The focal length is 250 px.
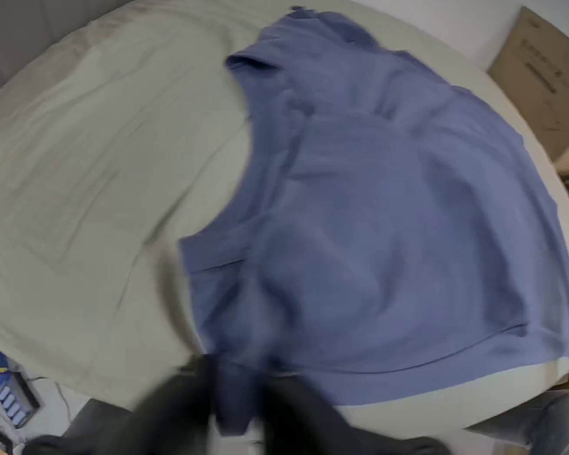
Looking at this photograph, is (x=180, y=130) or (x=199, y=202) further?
(x=180, y=130)

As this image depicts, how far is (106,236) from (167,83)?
167 millimetres

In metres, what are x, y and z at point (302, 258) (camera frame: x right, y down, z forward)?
(0.010, 0.017, 0.132)

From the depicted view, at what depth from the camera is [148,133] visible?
160 mm

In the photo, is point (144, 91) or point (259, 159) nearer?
point (259, 159)

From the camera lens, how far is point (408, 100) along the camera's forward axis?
261mm

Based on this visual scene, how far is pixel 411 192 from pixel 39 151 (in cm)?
31.4

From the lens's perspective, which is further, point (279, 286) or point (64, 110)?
point (64, 110)

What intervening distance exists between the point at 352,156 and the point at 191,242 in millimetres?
129

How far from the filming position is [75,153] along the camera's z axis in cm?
14.1

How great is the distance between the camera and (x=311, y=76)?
0.235 m

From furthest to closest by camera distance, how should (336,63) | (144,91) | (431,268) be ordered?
(336,63) > (144,91) > (431,268)

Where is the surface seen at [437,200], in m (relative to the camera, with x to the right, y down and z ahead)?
(0.129, -0.024, 0.185)

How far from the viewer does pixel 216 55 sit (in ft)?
0.767

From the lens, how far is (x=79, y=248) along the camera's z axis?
0.110 metres

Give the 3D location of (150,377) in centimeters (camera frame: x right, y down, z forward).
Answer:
(-6.2, 7.2, 9.1)

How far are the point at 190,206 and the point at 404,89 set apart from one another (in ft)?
1.027

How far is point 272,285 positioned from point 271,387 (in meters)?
0.059

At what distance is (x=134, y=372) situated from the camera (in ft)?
0.293

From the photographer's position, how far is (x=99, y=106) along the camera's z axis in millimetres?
170

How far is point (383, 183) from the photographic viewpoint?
0.171 meters

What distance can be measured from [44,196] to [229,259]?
0.148 meters

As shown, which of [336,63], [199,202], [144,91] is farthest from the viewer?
[336,63]
